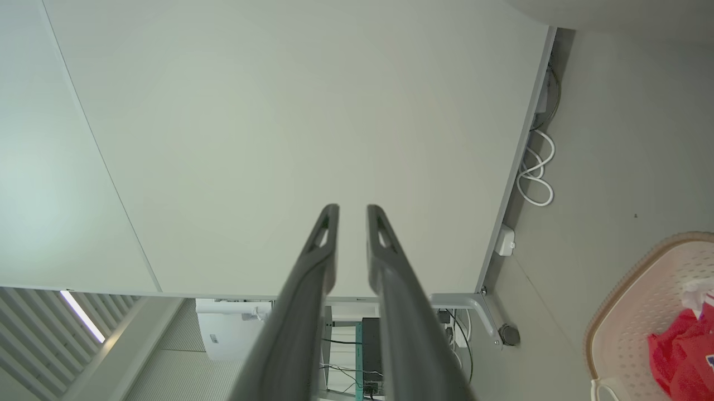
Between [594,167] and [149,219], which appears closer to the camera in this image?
[594,167]

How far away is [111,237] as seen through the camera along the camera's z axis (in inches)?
34.99

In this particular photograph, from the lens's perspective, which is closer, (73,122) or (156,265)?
(73,122)

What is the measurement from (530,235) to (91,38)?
123.9 cm

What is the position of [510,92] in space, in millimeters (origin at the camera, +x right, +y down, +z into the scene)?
(383, -262, 660)

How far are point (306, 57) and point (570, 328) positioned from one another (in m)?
0.898

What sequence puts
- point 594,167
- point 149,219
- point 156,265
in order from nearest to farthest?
point 594,167 < point 149,219 < point 156,265

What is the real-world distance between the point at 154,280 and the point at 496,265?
1256 millimetres

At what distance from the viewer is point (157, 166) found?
0.755m

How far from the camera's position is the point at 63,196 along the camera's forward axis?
2.661 feet

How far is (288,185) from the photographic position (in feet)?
2.577

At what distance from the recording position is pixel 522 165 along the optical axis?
826mm

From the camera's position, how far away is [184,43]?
1.980 feet

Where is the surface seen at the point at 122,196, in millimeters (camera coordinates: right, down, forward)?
(-699, -7, 804)

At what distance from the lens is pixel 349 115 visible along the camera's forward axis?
27.04 inches

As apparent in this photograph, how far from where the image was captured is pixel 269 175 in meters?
0.769

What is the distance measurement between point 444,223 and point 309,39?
626mm
